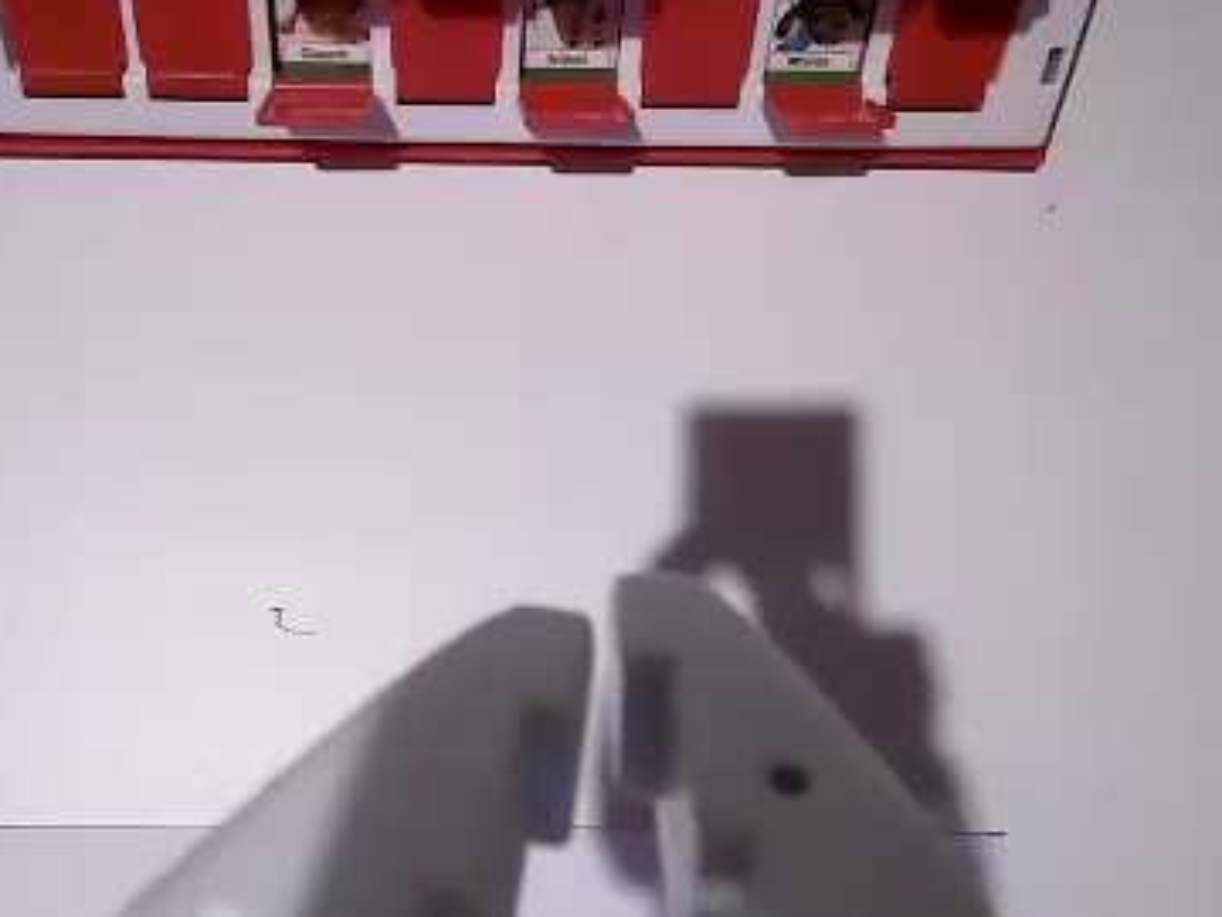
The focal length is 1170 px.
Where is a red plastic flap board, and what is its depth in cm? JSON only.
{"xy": [62, 18], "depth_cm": 29.3}
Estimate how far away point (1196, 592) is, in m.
0.32
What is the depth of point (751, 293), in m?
0.32
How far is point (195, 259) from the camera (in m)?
0.32
